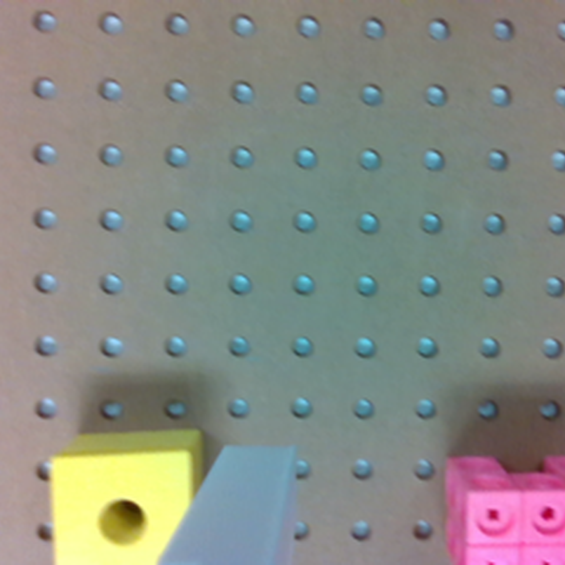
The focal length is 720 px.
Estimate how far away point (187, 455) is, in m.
0.26
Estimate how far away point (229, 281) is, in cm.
28.9
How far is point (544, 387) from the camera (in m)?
0.30
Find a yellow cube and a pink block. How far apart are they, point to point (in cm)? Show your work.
Yellow cube: at (123, 488), depth ~ 26.3 cm
Pink block: at (549, 500), depth ~ 25.9 cm
Gap across the image ~ 15.3 cm
Depth gap = 26.3 - 25.9 = 0.4 cm
Total distance = sqrt(gap across the image**2 + depth gap**2) = sqrt(15.3**2 + 0.4**2) = 15.3 cm
